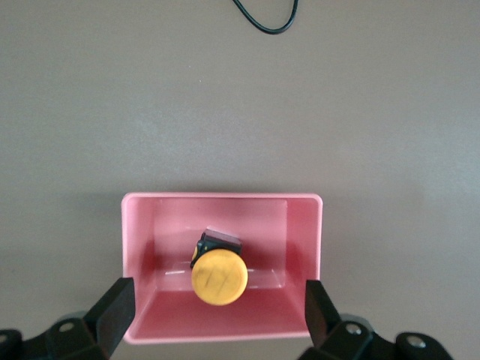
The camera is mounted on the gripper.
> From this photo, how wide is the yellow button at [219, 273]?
The true width of the yellow button at [219, 273] is 4cm.
